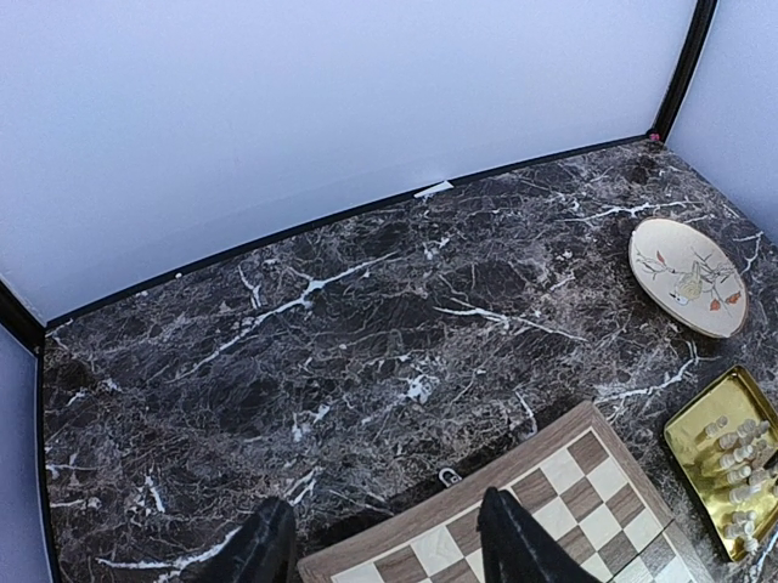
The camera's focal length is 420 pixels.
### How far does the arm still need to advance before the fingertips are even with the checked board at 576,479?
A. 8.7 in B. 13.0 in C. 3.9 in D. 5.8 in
D

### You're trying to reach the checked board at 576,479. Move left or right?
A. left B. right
B

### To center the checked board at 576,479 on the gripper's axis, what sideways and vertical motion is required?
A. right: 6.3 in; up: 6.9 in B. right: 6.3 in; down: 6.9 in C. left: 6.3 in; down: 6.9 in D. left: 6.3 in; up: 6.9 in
B

